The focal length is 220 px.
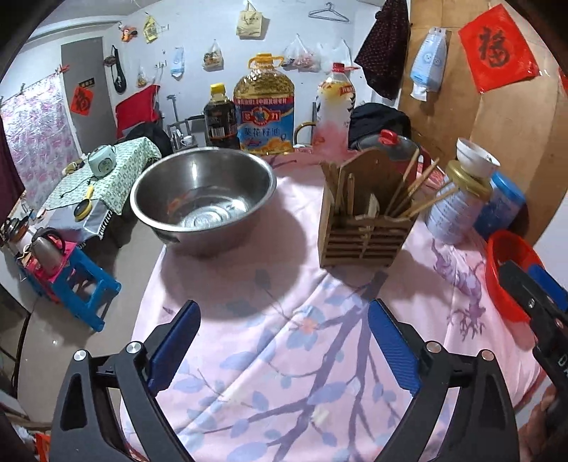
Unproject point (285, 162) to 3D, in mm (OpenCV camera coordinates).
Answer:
(2, -224, 587)

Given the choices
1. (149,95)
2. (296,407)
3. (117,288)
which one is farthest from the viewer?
(149,95)

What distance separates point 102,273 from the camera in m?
0.99

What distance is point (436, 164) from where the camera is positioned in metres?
0.26

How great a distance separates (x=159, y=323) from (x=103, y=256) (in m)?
1.59

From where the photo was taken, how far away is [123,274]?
1.20 m

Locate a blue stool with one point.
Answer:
(66, 293)

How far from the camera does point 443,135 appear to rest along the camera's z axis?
681 millimetres

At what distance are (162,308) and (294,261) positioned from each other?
24.5 centimetres

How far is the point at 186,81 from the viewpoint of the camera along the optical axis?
6.070 feet

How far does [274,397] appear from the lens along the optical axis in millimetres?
234

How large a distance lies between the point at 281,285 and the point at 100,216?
54.43 inches

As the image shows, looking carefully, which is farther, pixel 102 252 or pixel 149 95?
pixel 149 95

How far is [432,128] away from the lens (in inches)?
29.17

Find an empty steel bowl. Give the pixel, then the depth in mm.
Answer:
[202, 199], 475 mm

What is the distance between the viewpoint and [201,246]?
13.46 inches

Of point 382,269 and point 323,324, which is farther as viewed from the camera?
point 382,269

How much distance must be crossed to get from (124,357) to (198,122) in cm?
270.6

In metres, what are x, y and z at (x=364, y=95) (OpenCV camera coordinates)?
(0.771, -1.427, 1.688)

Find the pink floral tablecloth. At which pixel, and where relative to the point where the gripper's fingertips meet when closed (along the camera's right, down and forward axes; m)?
[284, 373], offset (-0.001, 0.143, 0.128)

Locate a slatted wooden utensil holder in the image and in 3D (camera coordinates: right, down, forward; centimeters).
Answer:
(366,235), at (12.6, -1.1, 32.5)
